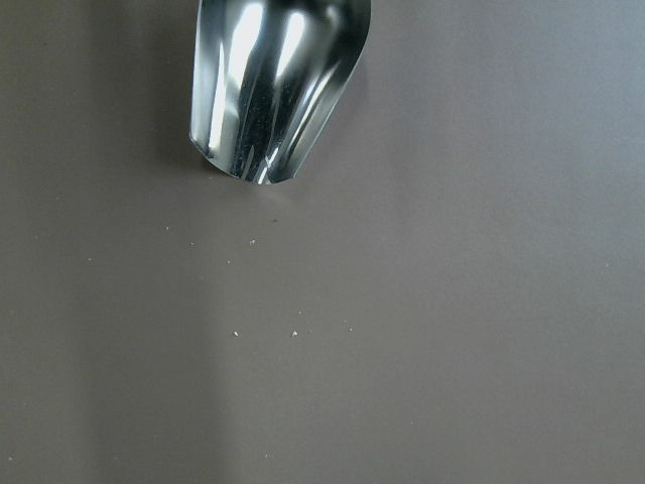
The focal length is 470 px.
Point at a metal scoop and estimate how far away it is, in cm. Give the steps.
Pixel: (273, 86)
Edges: (191, 86), (341, 93)
Apparent size = √((341 − 191)² + (93 − 86)²) = 150 px
True size ≈ 8.8 cm
Depth = focal length × true size / apparent size = 470 × 8.8 / 150 = 27.6 cm
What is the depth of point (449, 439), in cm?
32.5
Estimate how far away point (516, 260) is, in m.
0.32
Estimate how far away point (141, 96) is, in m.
0.30
